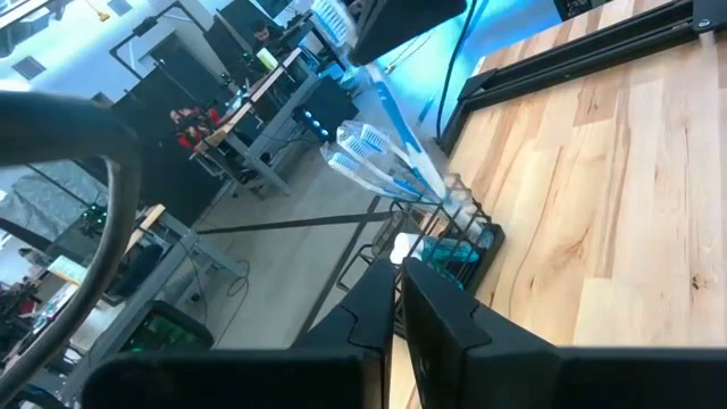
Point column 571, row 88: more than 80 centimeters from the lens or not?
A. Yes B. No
B
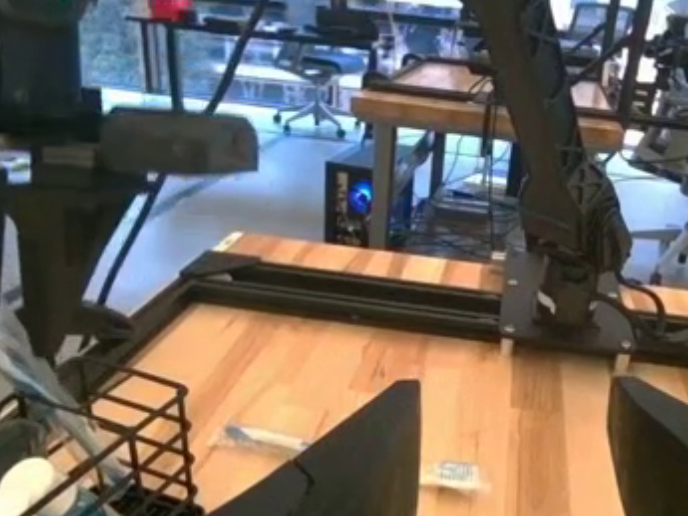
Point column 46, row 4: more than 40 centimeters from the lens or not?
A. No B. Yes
A
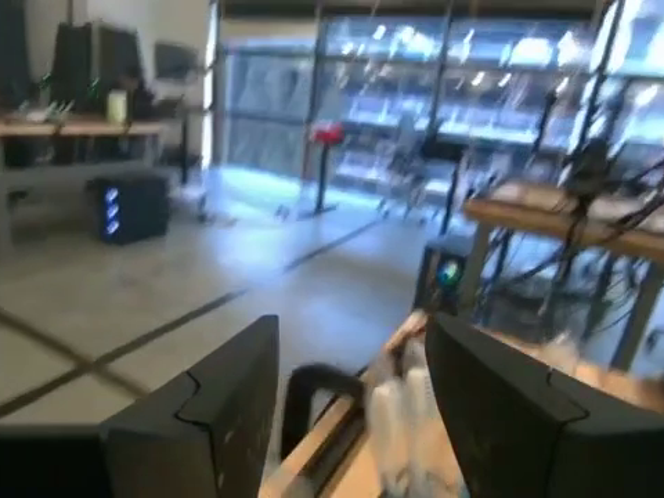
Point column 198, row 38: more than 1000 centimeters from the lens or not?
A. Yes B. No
B
